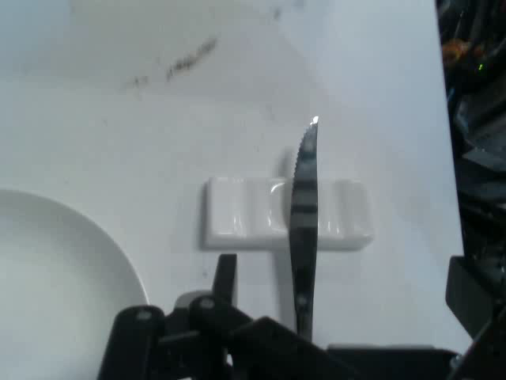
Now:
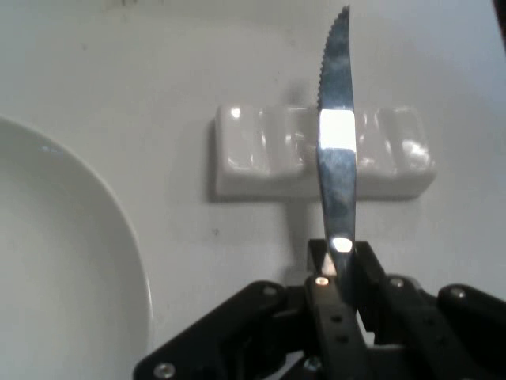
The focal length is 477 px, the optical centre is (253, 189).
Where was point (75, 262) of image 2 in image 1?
[101, 299]
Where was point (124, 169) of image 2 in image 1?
[137, 223]
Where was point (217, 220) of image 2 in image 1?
[206, 265]
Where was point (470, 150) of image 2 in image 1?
[409, 209]
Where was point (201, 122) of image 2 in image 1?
[197, 184]
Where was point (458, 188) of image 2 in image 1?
[395, 241]
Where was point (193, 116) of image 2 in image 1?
[191, 179]
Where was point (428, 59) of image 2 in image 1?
[384, 129]
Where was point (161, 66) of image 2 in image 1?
[167, 136]
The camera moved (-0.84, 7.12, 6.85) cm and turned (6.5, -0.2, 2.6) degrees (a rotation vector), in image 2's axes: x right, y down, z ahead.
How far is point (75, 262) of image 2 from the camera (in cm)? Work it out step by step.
Same point in image 1: (101, 299)
Lens distortion: small
With the camera's turn undone = (101, 299) rotated by (-6.5, 0.2, -2.6) degrees = (104, 365)
Parallax in y = 365 − 262 = 103 px
Pixels from centre = 365 − 189 = 176 px
Depth = (focal length × move down − pixels from centre × move ahead) ÷ parallax = (477 × 7.12 − 176 × 6.85) ÷ 103 = (3396.24 − 1205.6) ÷ 103 = 2190.64 ÷ 103 = 21.3 cm
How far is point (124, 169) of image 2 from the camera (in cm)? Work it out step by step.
Same point in image 1: (137, 223)
Lens distortion: small
With the camera's turn undone = (137, 223) rotated by (-6.5, 0.2, -2.6) degrees = (140, 283)
Parallax in y = 283 − 169 = 114 px
Pixels from centre = 283 − 189 = 94 px
Depth = (focal length × move down − pixels from centre × move ahead) ÷ parallax = (477 × 7.12 − 94 × 6.85) ÷ 114 = (3396.24 − 643.9) ÷ 114 = 2752.34 ÷ 114 = 24.1 cm
